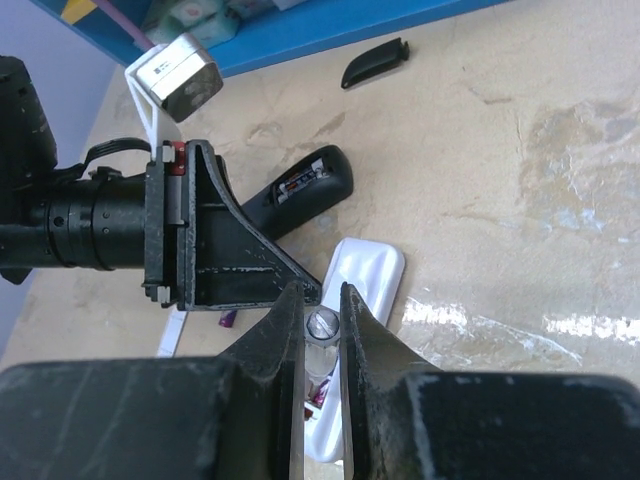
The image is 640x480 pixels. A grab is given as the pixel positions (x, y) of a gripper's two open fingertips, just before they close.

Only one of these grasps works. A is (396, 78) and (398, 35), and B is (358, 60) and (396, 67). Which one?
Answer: A

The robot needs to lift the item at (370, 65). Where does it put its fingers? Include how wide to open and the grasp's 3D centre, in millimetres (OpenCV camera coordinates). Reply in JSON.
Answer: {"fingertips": [[372, 87], [378, 42]], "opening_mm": 47, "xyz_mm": [39, -149, 320]}

